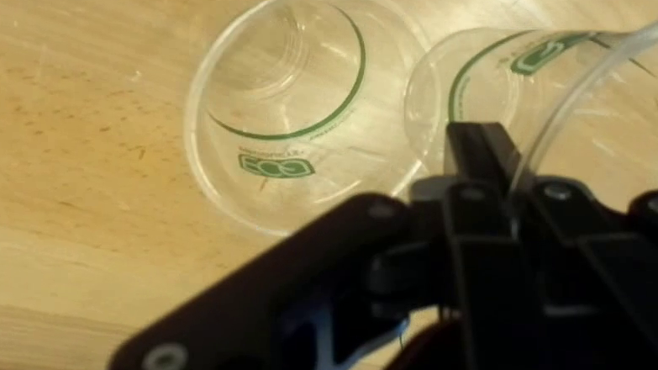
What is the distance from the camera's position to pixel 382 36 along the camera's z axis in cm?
36.1

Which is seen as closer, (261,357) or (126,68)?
(261,357)

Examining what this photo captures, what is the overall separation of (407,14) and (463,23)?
0.041 metres

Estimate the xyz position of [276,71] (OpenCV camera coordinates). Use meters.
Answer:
(-0.029, -0.063, 0.345)

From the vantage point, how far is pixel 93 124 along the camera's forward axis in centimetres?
32.9

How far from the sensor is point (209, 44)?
0.331 m

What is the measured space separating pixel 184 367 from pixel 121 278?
307 mm

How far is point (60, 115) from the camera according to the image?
0.321 metres

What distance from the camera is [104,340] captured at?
15.20 inches

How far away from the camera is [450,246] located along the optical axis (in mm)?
102

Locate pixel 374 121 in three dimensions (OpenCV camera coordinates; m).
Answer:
(0.028, -0.039, 0.376)

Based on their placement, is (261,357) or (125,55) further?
(125,55)

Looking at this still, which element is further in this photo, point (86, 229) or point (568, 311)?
point (86, 229)

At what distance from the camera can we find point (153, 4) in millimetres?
313

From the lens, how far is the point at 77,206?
0.345 m

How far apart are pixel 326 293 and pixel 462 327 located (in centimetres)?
2.7

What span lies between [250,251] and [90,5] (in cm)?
17.1

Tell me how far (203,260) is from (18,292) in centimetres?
9.8

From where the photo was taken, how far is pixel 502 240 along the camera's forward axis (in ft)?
0.338

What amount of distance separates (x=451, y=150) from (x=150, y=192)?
0.244 meters

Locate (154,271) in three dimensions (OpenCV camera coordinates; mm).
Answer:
(-102, 50, 378)
